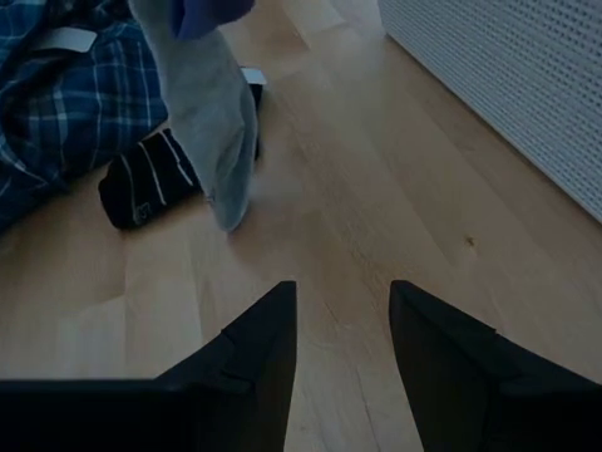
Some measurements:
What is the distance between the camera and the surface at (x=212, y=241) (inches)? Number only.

9.6

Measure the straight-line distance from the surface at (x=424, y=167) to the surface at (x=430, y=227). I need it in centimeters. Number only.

4.6

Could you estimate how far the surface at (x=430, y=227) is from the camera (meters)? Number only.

0.217

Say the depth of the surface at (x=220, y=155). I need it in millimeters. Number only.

203

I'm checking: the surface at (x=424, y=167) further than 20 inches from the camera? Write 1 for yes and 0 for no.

0

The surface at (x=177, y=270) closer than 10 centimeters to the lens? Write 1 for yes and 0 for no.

0

